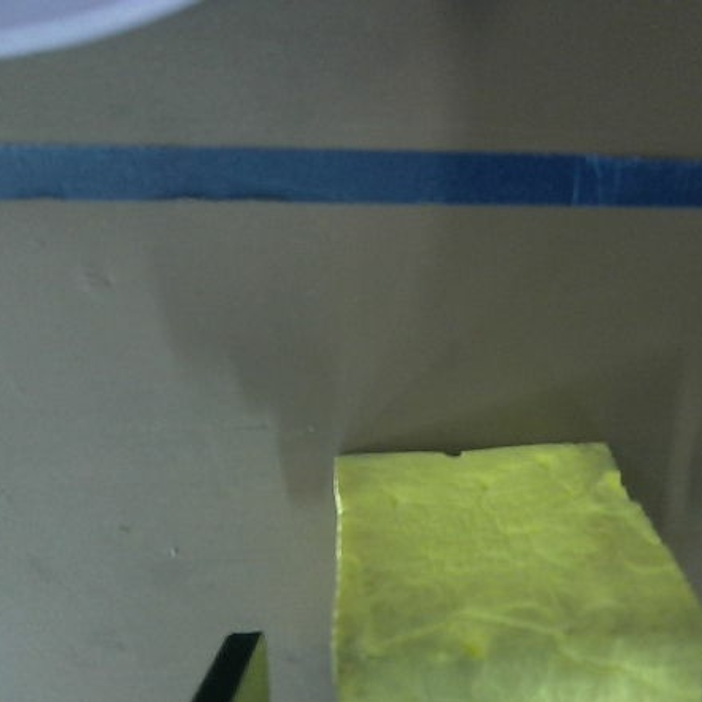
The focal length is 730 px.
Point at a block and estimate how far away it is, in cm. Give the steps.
Position in the image: (510, 612)
Edge pixels: (334, 602), (699, 602)
Span in the image = 699 - 334 = 365 px
True span ≈ 6.1 cm
Depth = focal length × true span / span in the image = 730 × 6.1 / 365 = 12.2 cm
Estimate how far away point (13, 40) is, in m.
0.097
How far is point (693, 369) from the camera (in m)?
0.161
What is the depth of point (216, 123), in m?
0.130
